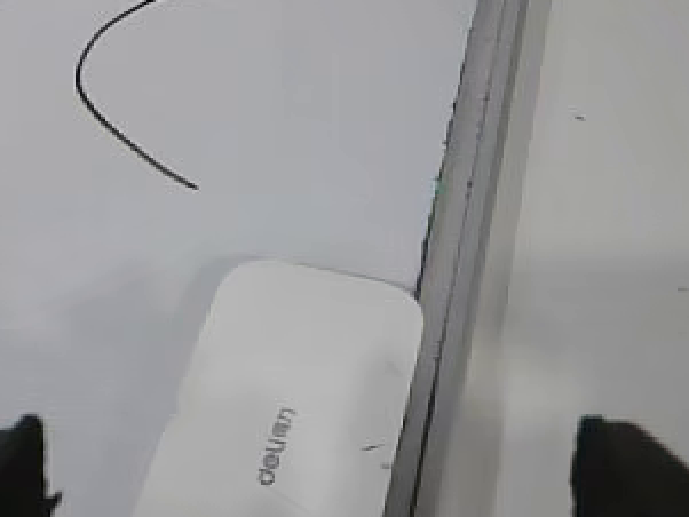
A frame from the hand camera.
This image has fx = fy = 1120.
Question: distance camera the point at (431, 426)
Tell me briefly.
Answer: Measured from the camera, the point at (431, 426) is 0.332m away.

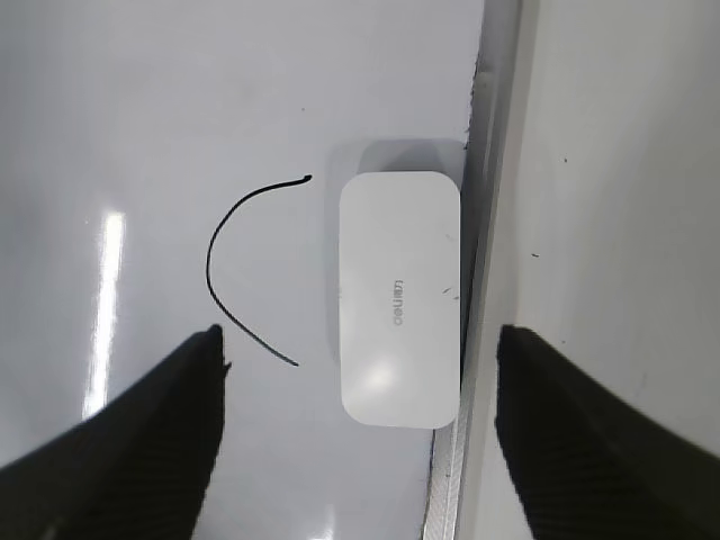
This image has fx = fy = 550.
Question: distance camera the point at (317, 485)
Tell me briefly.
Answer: Measured from the camera, the point at (317, 485) is 0.323m away.

